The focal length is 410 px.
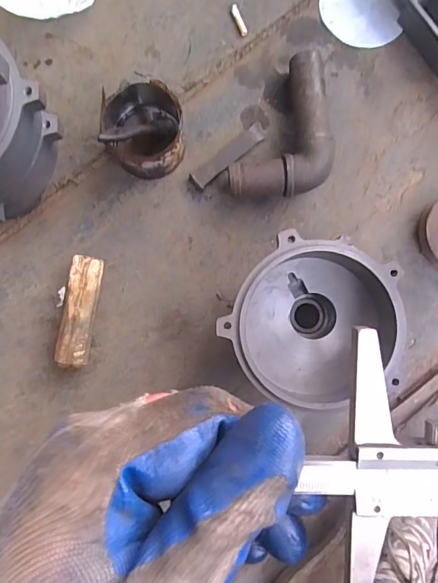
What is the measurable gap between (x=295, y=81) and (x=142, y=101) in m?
0.211

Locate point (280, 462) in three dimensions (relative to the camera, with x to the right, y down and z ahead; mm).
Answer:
(18, 51, 123)

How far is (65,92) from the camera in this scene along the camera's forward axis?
1.974 feet

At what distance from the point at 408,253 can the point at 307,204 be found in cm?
16.0

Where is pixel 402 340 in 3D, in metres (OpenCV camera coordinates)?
(0.207, 0.055, 0.462)

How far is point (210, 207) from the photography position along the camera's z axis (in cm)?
58.4

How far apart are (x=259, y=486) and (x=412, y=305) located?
1.742ft

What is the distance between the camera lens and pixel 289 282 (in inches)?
20.43

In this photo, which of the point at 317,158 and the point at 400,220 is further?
the point at 400,220

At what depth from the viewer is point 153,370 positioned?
0.574m

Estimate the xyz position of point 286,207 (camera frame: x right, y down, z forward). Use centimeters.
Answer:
(9.7, -12.1, 58.7)

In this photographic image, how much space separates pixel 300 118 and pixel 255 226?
155 mm

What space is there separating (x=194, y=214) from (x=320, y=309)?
22.0 cm

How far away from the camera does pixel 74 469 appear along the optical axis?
123 mm

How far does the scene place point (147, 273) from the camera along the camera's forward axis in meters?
0.579

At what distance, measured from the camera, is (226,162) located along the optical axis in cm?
58.3

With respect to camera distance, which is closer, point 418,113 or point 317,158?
point 317,158

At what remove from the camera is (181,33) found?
0.607 metres

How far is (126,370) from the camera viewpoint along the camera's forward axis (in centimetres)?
57.4

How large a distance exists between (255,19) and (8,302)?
546mm
